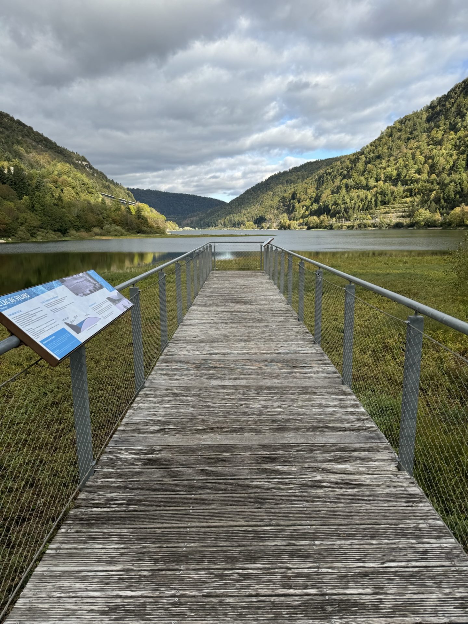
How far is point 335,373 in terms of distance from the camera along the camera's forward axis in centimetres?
386

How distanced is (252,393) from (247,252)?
14.3m

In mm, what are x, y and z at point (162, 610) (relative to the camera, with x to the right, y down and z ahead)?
(-256, 1066, 1400)

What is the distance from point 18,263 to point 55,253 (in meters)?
11.5

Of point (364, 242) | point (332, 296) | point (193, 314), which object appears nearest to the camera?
point (193, 314)

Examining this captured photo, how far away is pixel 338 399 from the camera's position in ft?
10.7

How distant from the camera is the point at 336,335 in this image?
26.3ft

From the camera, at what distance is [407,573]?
1549 millimetres

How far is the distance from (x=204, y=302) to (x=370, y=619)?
6.76 meters

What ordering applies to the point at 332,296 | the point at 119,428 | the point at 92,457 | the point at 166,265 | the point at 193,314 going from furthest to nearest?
the point at 332,296, the point at 193,314, the point at 166,265, the point at 119,428, the point at 92,457

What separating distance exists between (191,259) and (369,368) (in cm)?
371

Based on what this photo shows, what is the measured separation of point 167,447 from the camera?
2572 mm

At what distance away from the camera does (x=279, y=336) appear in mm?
5258

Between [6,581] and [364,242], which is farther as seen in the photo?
[364,242]

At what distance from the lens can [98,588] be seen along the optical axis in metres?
1.50

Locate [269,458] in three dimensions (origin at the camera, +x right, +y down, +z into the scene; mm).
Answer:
(217, 901, 2416)

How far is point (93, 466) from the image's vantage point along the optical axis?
7.59 ft

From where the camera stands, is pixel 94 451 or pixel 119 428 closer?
pixel 119 428

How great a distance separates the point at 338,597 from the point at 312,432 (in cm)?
131

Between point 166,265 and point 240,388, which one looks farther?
point 166,265

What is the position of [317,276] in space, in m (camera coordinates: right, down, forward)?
(0.96, -0.41, 4.53)

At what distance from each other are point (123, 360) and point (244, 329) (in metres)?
2.81

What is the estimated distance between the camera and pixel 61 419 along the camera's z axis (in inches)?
205
